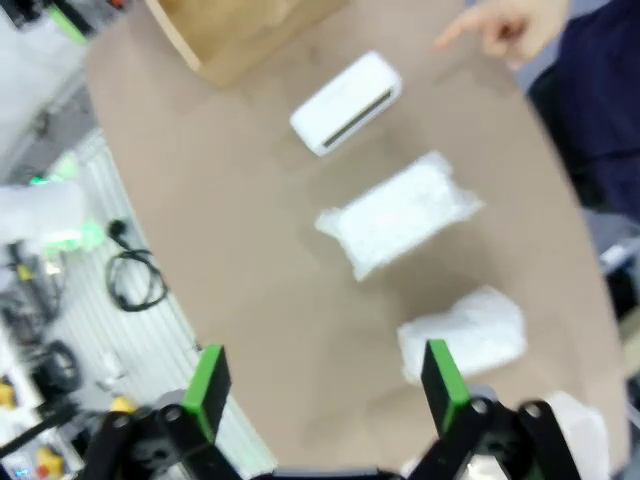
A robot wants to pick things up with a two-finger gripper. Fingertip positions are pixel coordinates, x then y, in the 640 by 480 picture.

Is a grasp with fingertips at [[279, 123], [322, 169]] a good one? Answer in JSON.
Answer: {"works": false, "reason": "slips"}

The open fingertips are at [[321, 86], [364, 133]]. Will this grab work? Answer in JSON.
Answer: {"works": true}

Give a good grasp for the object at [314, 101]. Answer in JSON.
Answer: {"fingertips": [[332, 75], [368, 132]]}

